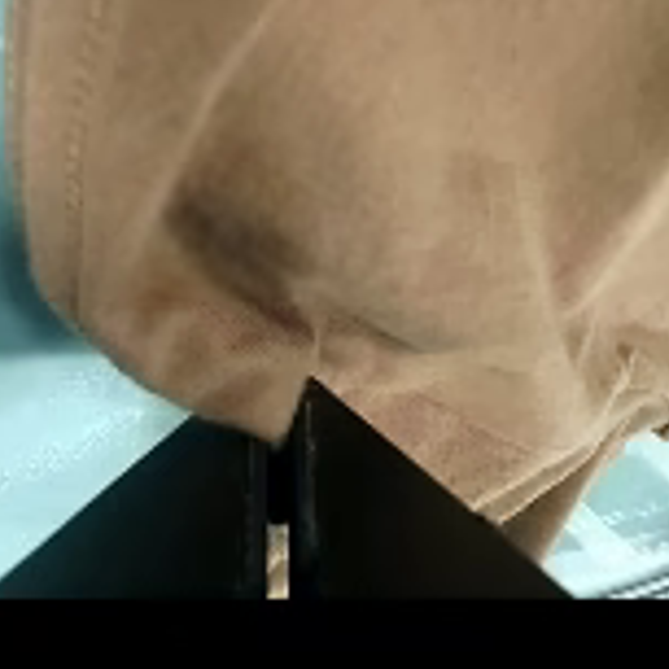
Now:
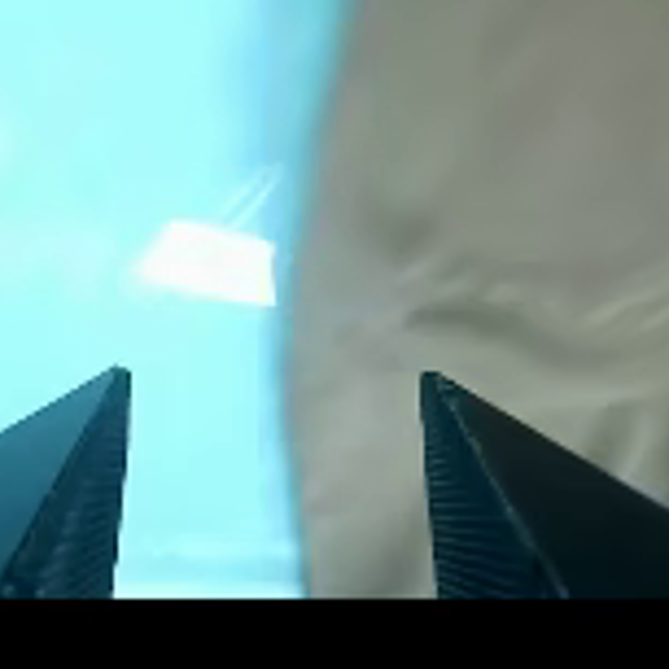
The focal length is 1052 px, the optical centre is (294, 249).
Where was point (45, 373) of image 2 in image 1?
out of view
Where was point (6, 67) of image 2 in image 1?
out of view
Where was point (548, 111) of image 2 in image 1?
out of view
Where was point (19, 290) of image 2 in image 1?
out of view
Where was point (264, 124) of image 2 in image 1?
out of view
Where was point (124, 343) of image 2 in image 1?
out of view
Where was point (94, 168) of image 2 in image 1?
out of view
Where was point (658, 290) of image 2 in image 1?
out of view
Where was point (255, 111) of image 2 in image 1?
out of view
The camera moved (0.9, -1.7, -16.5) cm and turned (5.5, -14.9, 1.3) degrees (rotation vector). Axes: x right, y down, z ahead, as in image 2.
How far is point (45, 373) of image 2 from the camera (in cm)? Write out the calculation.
Same point in image 1: out of view, so can't triangulate
Estimated depth: about 27.0 cm
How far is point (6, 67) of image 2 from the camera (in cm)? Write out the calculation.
Same point in image 1: out of view, so can't triangulate
Estimated depth: about 21.7 cm
